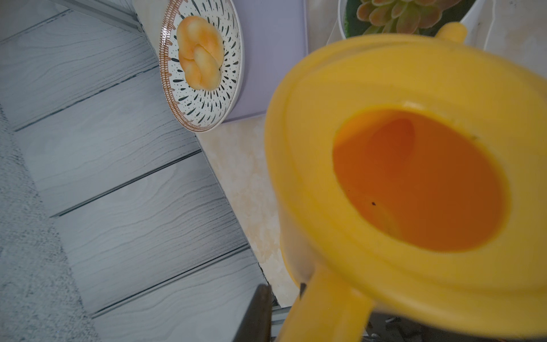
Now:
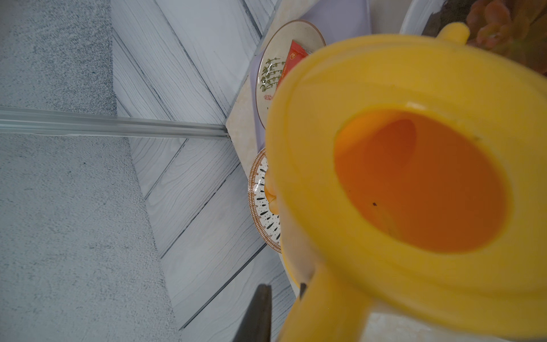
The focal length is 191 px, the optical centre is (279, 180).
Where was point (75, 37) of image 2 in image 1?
out of view
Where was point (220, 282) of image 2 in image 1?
[122, 175]
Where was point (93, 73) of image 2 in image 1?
out of view
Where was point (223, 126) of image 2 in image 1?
[131, 11]
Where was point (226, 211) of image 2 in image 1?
[136, 106]
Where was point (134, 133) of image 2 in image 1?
out of view
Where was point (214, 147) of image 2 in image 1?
[119, 36]
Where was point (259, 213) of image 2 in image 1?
[177, 98]
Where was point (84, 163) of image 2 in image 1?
out of view
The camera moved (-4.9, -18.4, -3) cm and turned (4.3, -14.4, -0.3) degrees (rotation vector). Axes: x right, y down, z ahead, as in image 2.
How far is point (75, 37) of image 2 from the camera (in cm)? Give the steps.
Match in image 1: out of view, so can't triangulate
Estimated depth: about 31.2 cm
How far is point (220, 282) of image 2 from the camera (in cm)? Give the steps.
Match in image 1: (122, 175)
Lens distortion: small, but non-square pixels can throw off triangulation
Estimated depth: about 40.5 cm
